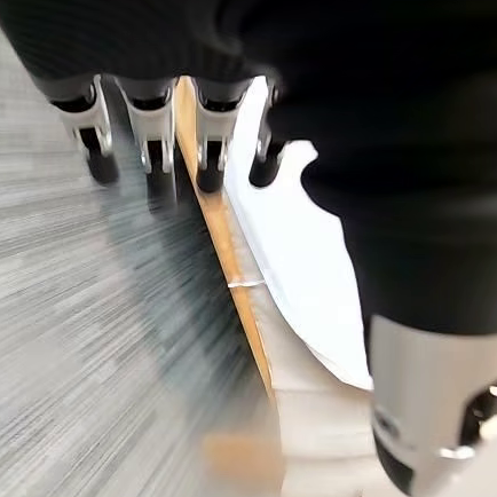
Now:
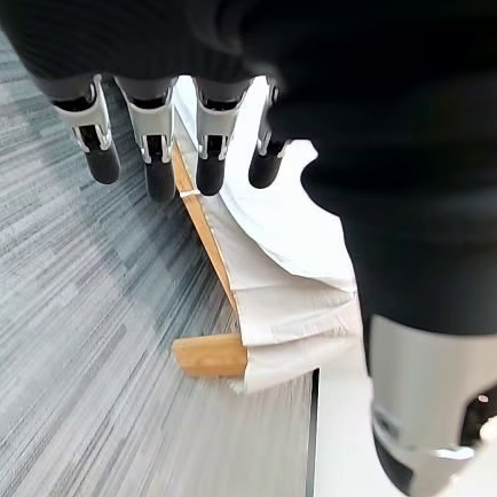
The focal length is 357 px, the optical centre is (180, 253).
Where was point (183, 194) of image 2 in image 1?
[231, 284]
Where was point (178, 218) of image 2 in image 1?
[220, 303]
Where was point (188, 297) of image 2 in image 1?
[223, 387]
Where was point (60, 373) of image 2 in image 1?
[85, 458]
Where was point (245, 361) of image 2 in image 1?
[281, 472]
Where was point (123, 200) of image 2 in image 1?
[170, 282]
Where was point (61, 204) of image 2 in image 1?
[114, 281]
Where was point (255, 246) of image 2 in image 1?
[302, 346]
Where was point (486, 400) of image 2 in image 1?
on the gripper
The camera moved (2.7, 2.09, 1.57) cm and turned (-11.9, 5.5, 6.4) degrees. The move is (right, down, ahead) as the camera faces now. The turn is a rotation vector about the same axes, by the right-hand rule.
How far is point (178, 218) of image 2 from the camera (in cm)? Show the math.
Match in image 1: (220, 303)
Lens distortion: small
Corrected for the turn = (220, 303) rotated by (11.9, -5.5, -6.4) degrees = (186, 226)
Parallax in x = 186 - 178 = 8 px, too small to triangulate
Estimated depth ≈ 107.7 cm
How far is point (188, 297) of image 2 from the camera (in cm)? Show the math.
Match in image 1: (223, 387)
Lens distortion: small
Corrected for the turn = (223, 387) rotated by (11.9, -5.5, -6.4) degrees = (197, 303)
Parallax in x = 197 - 188 = 9 px, too small to triangulate
Estimated depth ≈ 104.7 cm
